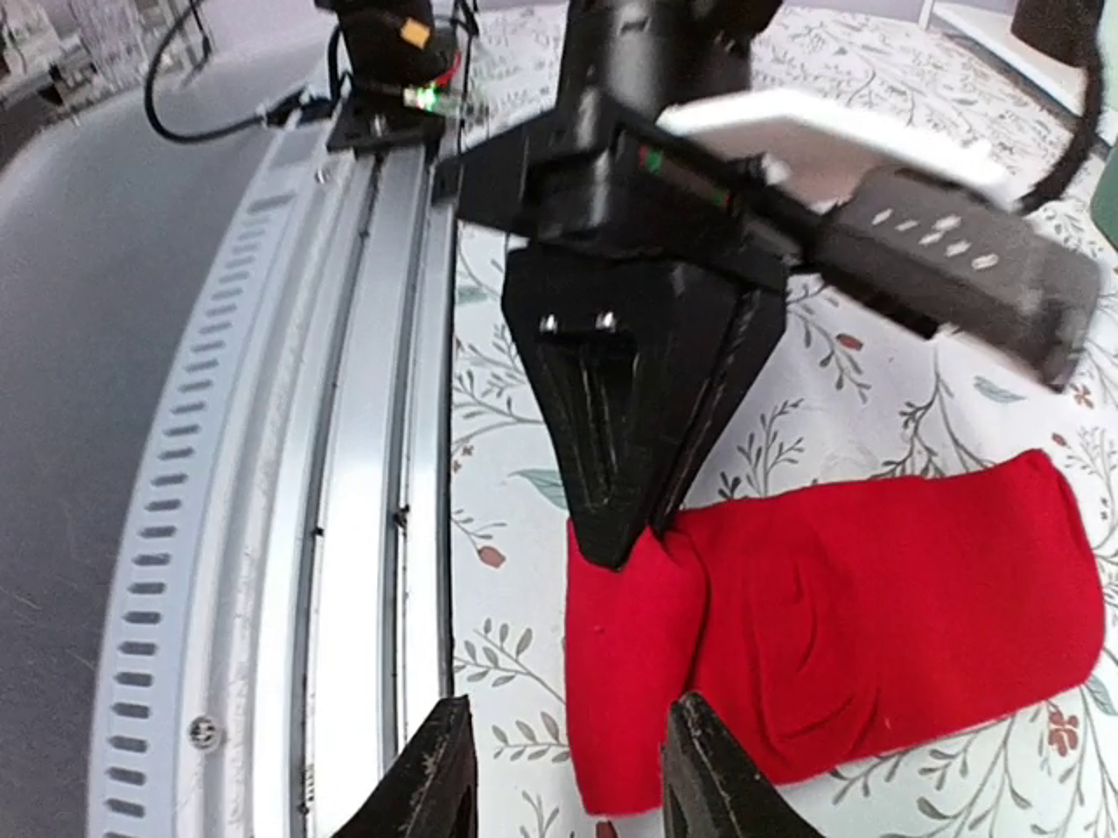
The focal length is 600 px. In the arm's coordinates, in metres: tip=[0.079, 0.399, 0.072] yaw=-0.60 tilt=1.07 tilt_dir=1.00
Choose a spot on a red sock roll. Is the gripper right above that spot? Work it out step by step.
Red sock roll: pixel (851, 620)
Where the gripper would land: (579, 738)
Error right in the image ≈ 0.077 m
Error up in the image ≈ 0.026 m
Image right, in the arm's axes = (cos(yaw), sin(yaw)) = (cos(-0.60), sin(-0.60)) = (0.825, -0.565)
Image up, in the arm's axes = (-sin(yaw), cos(yaw)) = (0.565, 0.825)
Move = error right * image right + error up * image up = 0.077 * (0.825, -0.565) + 0.026 * (0.565, 0.825) = (0.078, -0.022) m
Goal = tip + move = (0.079, 0.399) + (0.078, -0.022) = (0.157, 0.377) m
Length of the move = sqrt(0.078^2 + (-0.022)^2) = 0.081 m
Lined up (within 0.02 m)? 0.081 >= 0.02, so no
